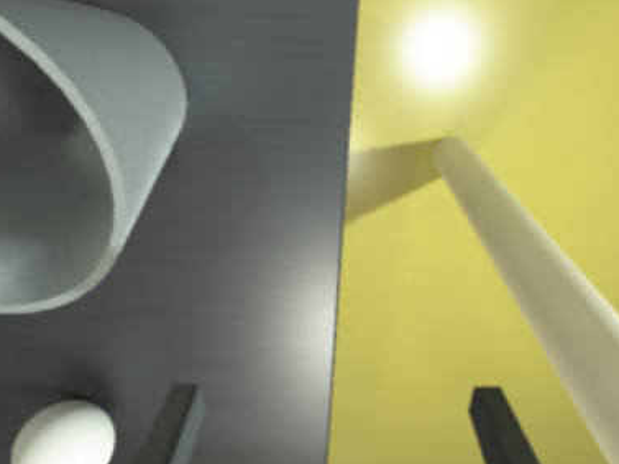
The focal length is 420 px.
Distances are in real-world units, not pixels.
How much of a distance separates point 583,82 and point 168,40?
102.0 cm

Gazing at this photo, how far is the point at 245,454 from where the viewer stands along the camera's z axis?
0.331 meters

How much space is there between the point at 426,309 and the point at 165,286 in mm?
1107

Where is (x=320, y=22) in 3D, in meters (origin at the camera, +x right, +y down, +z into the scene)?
(0.005, -0.087, 0.179)

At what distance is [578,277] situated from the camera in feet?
1.615

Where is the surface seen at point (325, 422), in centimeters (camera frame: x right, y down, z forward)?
(1.3, 14.1, 30.8)

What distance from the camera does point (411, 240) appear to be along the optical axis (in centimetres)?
113.4

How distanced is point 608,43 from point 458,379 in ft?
3.442

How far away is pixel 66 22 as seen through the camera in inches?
4.71

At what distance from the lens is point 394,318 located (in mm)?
1273

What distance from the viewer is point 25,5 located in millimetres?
109

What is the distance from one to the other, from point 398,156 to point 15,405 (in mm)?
882

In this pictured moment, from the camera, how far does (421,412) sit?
1482mm

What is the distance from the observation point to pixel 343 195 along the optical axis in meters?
0.219
